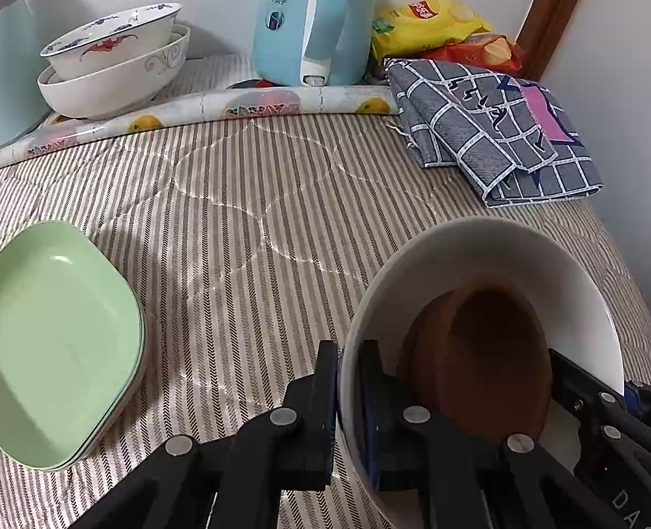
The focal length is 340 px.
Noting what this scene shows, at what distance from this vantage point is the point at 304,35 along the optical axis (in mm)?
296

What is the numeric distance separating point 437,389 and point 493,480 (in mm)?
37

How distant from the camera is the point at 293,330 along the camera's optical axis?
215 millimetres

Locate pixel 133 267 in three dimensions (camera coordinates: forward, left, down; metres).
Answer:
(0.221, 0.142, 0.002)

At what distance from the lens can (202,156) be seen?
0.947ft

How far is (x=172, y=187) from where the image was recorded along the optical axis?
265mm

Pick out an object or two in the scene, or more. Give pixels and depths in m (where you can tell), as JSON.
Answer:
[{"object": "blue kettle", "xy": [313, 4]}, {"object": "white bowl", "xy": [488, 262], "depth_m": 0.129}, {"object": "folded checked cloth", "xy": [494, 130]}]

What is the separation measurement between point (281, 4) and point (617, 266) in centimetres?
49.4

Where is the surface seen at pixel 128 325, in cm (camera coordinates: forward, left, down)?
(17.2, 11.7, 3.6)

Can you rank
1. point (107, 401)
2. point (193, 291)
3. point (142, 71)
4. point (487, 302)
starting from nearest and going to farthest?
1. point (487, 302)
2. point (107, 401)
3. point (193, 291)
4. point (142, 71)

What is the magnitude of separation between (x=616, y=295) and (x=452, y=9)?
1.406 feet

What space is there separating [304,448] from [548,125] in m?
0.452

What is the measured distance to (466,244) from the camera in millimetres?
122

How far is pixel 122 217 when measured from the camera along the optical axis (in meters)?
0.243

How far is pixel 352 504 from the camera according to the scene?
0.159 m

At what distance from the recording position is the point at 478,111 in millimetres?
320

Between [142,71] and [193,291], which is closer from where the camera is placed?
[193,291]

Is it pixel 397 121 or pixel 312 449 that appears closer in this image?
pixel 312 449
